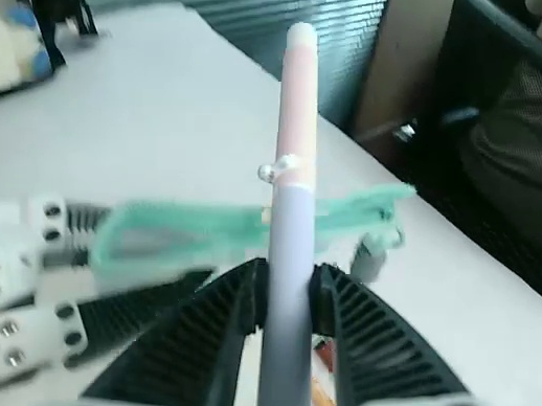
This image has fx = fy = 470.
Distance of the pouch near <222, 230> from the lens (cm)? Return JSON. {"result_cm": 17.6}
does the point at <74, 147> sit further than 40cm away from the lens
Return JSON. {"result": true}
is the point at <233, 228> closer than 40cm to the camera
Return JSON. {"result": true}
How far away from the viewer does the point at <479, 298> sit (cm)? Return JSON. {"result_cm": 48.9}
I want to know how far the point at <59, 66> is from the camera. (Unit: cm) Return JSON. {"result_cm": 63.4}
